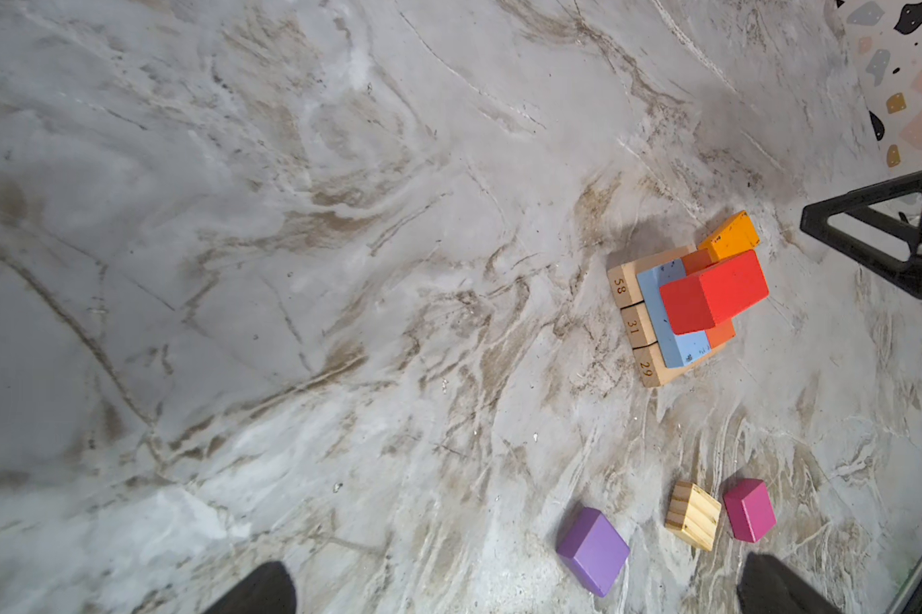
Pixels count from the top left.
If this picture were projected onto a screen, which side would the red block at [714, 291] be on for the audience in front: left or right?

right

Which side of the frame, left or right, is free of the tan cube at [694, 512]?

left

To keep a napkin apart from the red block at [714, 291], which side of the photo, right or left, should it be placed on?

left

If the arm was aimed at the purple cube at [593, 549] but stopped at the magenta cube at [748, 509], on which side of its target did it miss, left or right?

right

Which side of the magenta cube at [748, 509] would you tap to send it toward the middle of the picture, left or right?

right

